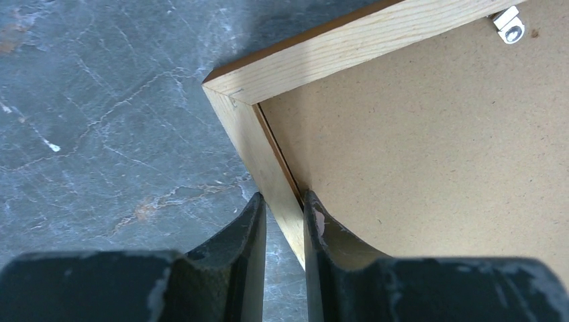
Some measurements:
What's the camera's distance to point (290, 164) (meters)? 0.148 meters
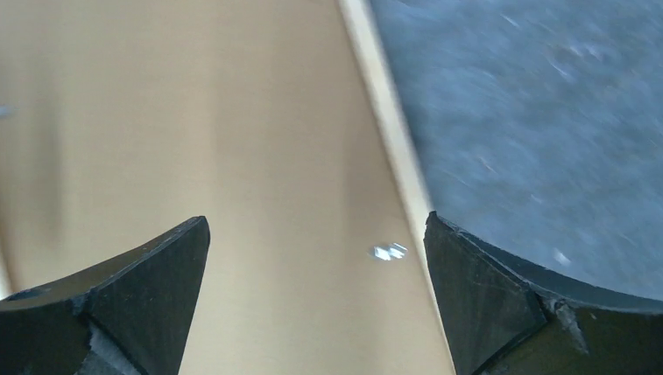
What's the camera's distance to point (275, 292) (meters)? 0.284 meters
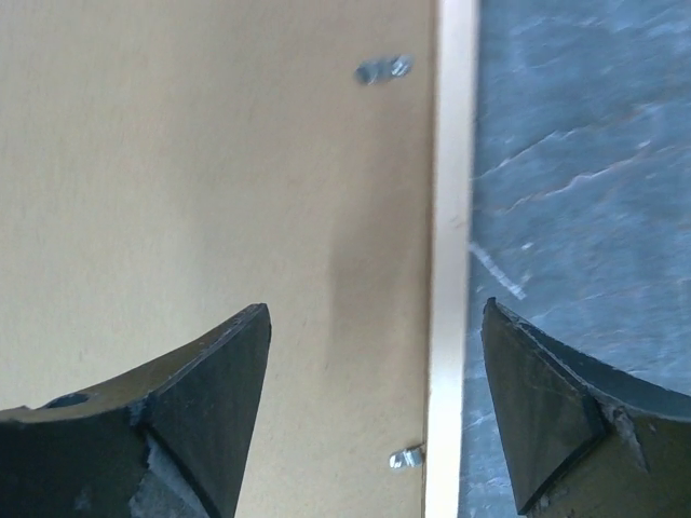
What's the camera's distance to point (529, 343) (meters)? 0.102 meters
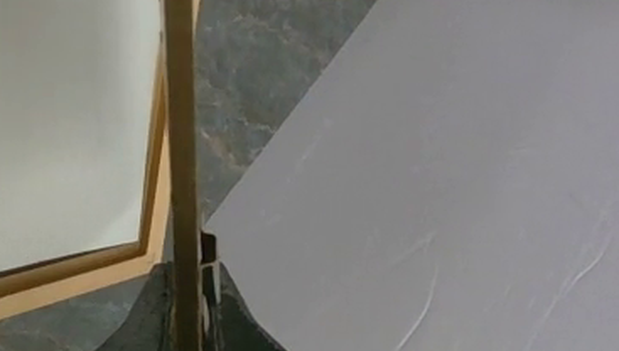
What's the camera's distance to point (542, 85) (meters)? 0.612 meters
